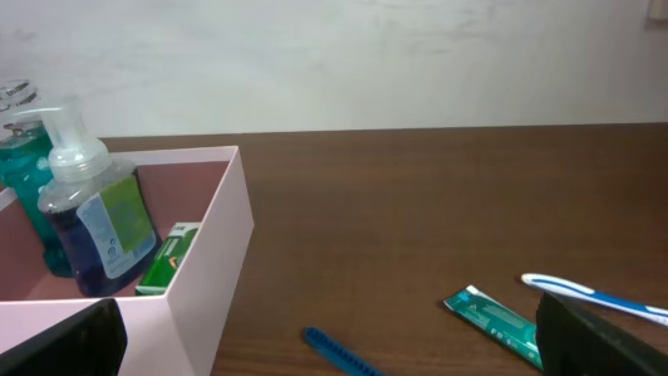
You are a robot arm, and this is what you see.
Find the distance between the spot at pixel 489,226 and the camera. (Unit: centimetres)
40.5

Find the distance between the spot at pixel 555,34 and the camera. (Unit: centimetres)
53.8

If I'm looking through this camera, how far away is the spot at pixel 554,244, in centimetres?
37.7

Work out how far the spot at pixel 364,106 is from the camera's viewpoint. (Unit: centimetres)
61.4

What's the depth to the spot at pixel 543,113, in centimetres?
59.6

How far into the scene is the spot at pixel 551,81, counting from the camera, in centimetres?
57.1

